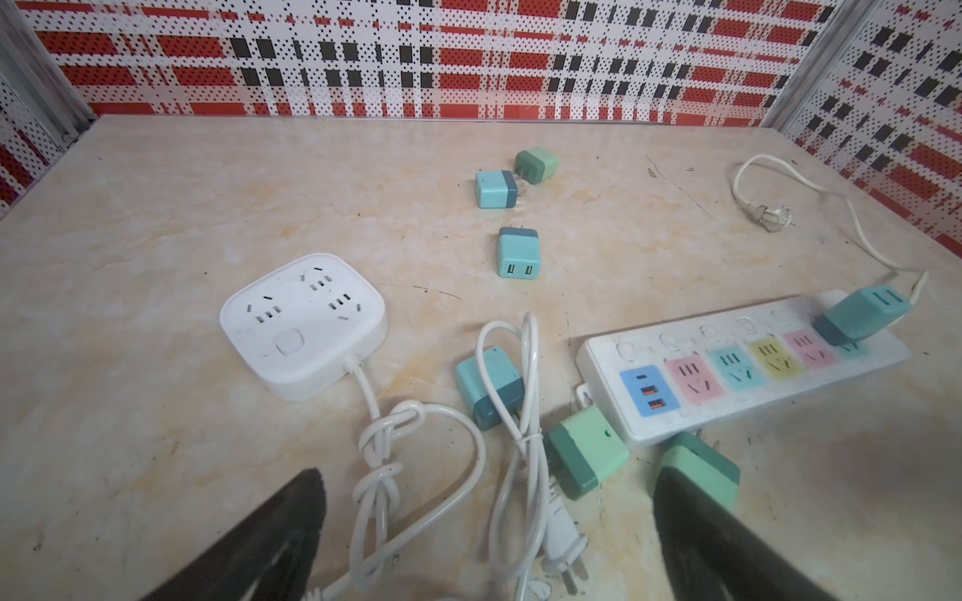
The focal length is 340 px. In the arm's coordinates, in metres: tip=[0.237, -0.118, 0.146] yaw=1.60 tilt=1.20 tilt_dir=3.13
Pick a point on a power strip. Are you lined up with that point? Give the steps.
Power strip: pixel (673, 376)
Going straight down, the gripper lands at: (459, 561)
Gap right in the picture ≈ 0.156 m
Gap up in the picture ≈ 0.103 m
Picture right, in the arm's axes = (cos(yaw), sin(yaw)) = (cos(1.60), sin(1.60)) = (-0.029, 1.000)
Picture up, in the arm's axes = (-sin(yaw), cos(yaw)) = (-1.000, -0.029)
Move = gap right * picture right + gap up * picture up = 0.156 * (-0.029, 1.000) + 0.103 * (-1.000, -0.029) = (-0.108, 0.153) m
Goal = tip + move = (0.237, -0.118) + (-0.108, 0.153) = (0.129, 0.035) m
Length of the move = sqrt((-0.108)^2 + 0.153^2) = 0.187 m
Lined up (within 0.02 m)? 0.187 >= 0.02, so no
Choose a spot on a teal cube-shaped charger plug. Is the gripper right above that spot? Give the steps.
Teal cube-shaped charger plug: pixel (519, 245)
Going straight down, the gripper lands at: (459, 561)
Gap right in the picture ≈ 0.046 m
Gap up in the picture ≈ 0.235 m
Picture right, in the arm's axes = (cos(yaw), sin(yaw)) = (cos(1.60), sin(1.60)) = (-0.029, 1.000)
Picture up, in the arm's axes = (-sin(yaw), cos(yaw)) = (-1.000, -0.029)
Move = gap right * picture right + gap up * picture up = 0.046 * (-0.029, 1.000) + 0.235 * (-1.000, -0.029) = (-0.236, 0.039) m
Goal = tip + move = (0.237, -0.118) + (-0.236, 0.039) = (0.001, -0.079) m
Length of the move = sqrt((-0.236)^2 + 0.039^2) = 0.239 m
Lined up (within 0.02 m)? 0.239 >= 0.02, so no
